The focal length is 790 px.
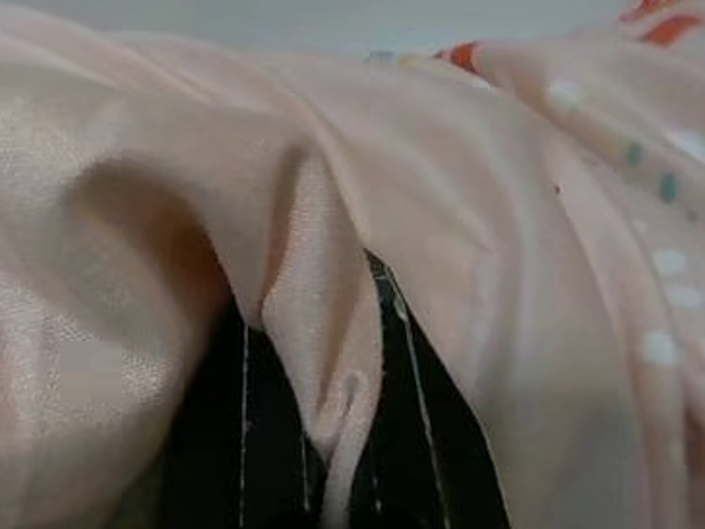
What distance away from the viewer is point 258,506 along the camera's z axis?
2.73 inches

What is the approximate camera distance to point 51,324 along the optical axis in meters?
0.070

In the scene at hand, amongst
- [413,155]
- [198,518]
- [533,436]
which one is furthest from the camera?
[413,155]

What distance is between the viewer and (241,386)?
76 millimetres

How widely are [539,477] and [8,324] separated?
0.204 feet

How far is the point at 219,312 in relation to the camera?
0.261 feet

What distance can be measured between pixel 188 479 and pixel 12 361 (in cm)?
1.9

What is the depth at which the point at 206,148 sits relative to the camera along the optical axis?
0.071 m

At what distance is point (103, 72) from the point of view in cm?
10.5

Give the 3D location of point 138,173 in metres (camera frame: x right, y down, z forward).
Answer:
(-0.019, -0.008, 0.069)

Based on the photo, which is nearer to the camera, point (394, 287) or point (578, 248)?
point (394, 287)

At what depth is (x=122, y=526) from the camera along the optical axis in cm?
7.8

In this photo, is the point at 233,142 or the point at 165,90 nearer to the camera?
the point at 233,142

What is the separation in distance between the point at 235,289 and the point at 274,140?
15mm

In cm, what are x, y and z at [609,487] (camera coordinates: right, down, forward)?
(2.9, 2.6, 9.9)

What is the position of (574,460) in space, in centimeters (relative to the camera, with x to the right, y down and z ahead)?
(2.6, 2.3, 9.9)

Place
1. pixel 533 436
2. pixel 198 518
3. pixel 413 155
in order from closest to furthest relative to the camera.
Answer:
1. pixel 198 518
2. pixel 533 436
3. pixel 413 155

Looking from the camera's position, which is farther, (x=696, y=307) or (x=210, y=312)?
(x=696, y=307)

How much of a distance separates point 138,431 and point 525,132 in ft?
0.284

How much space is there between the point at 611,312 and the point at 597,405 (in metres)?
0.021

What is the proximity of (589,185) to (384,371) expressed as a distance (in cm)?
7.1

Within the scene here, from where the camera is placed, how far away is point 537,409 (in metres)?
0.100

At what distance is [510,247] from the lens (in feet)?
0.369
